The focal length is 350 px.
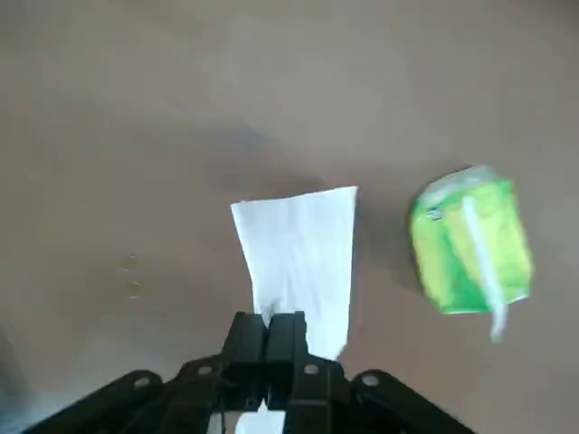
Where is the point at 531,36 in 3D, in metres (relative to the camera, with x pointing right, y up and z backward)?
(0.239, 0.184, -0.347)

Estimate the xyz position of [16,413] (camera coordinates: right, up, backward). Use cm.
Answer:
(-37.5, -26.3, -47.4)

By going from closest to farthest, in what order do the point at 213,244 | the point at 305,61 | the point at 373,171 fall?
the point at 305,61, the point at 373,171, the point at 213,244

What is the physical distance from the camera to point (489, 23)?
0.345 meters

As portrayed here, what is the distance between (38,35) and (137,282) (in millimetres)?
286

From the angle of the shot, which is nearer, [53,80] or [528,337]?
[53,80]

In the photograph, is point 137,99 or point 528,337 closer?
point 137,99

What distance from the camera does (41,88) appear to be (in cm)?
37.5

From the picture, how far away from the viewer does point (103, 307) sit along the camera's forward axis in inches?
17.12

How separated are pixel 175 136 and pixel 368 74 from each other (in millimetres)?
215

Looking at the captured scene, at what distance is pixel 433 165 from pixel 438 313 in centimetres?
17.8

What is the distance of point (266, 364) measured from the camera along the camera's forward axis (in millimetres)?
109

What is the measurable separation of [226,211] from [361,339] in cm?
22.8

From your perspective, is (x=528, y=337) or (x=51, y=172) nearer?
(x=51, y=172)

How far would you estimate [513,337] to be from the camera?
1.394 feet

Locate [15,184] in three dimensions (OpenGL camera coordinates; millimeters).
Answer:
(-320, 42, -401)

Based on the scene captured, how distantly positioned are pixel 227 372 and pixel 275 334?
0.080ft

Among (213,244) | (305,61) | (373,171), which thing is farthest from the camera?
(213,244)

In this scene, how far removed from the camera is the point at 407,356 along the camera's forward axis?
17.16 inches

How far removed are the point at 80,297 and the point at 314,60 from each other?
39.6 centimetres

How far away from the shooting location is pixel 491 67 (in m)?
0.354

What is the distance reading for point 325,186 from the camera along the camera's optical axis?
389 millimetres

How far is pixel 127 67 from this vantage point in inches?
14.43
